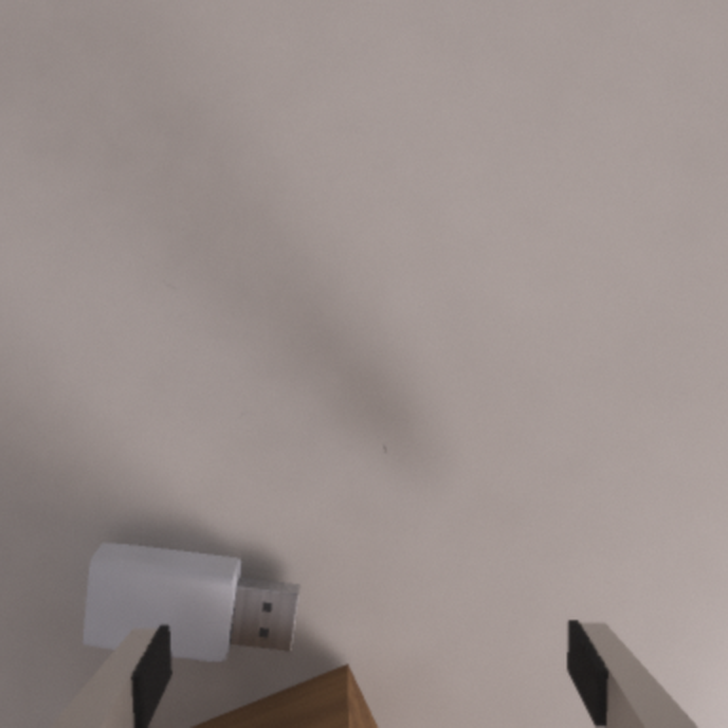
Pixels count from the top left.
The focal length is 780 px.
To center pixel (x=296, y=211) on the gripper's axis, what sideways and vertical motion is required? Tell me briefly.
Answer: Correction is 0.5 inches to the left and 2.9 inches up.
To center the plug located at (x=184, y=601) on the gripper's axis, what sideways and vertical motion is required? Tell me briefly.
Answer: Correction is 1.3 inches to the left and 0.1 inches up.
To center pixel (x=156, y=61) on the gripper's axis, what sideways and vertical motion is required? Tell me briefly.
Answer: Correction is 1.5 inches to the left and 3.9 inches up.
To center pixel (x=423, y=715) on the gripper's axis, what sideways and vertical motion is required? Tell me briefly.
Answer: Correction is 0.5 inches to the right and 1.1 inches down.
